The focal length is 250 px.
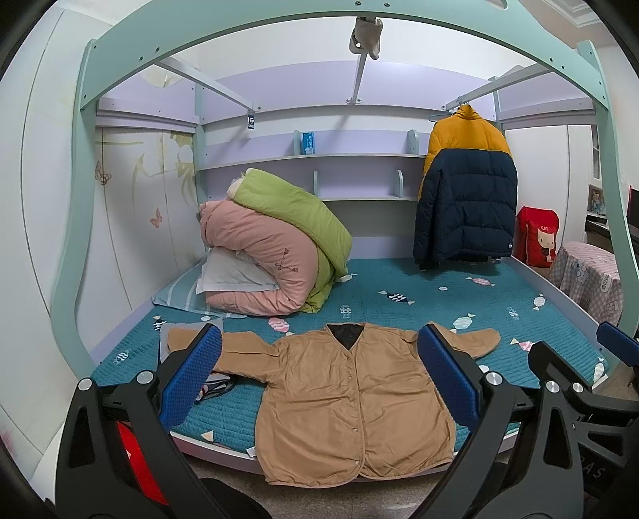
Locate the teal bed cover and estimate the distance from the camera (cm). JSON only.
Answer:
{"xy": [459, 303], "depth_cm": 95.4}

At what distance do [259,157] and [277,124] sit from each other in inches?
8.98

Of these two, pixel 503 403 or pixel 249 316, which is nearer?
pixel 503 403

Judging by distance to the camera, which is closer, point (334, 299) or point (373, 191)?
point (334, 299)

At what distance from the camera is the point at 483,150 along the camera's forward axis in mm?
921

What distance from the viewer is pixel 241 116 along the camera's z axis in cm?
127.4

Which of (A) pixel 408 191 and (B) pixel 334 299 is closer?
(B) pixel 334 299

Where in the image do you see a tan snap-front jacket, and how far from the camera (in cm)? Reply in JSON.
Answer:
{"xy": [352, 403], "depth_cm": 53.2}

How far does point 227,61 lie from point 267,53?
0.886ft

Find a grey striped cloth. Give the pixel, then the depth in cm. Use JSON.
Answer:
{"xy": [215, 383], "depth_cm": 56.8}

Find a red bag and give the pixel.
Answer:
(536, 236)

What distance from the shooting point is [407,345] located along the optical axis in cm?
72.5

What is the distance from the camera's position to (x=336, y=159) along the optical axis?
129.0 cm

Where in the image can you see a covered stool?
(587, 279)

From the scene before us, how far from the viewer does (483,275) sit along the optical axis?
3.780ft

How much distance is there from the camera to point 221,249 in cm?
100.6

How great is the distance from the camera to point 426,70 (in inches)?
40.98

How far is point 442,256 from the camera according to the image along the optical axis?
107.8 cm

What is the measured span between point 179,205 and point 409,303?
128.8 cm

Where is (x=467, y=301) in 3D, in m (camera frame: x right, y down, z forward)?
(0.667, 0.201, 0.954)

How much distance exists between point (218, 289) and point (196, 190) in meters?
0.785

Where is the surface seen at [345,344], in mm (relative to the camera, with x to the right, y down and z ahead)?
(85, 288, 769)
